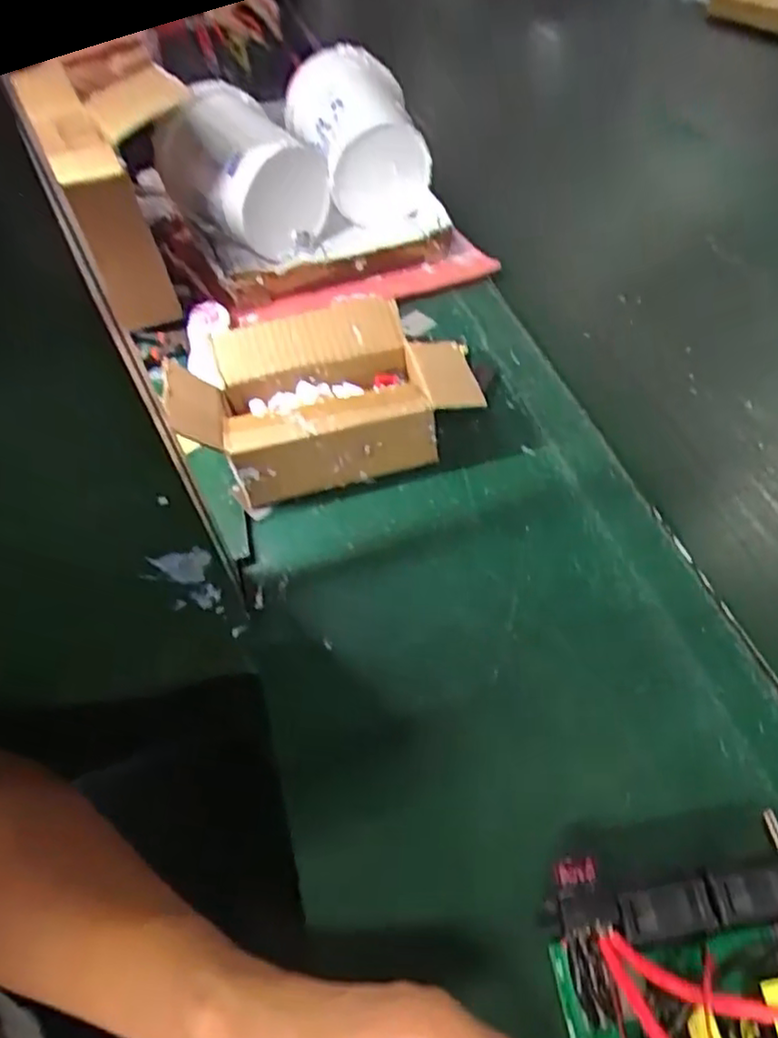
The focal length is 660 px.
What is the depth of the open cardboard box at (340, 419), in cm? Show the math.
Endpoints: (170, 428), (464, 352)
Physical size ≈ 23.2 cm
Apparent size = √((464 - 170)² + (428 - 352)²) = 304 px
Depth = focal length · physical size / apparent size = 660 · 23.2 / 304 = 50.4 cm
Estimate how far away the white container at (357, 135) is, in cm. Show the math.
Endpoints: (312, 54), (410, 214)
Physical size ≈ 19.4 cm
Apparent size = √((410 - 312)² + (214 - 54)²) = 188 px
Depth = focal length · physical size / apparent size = 660 · 19.4 / 188 = 68.1 cm
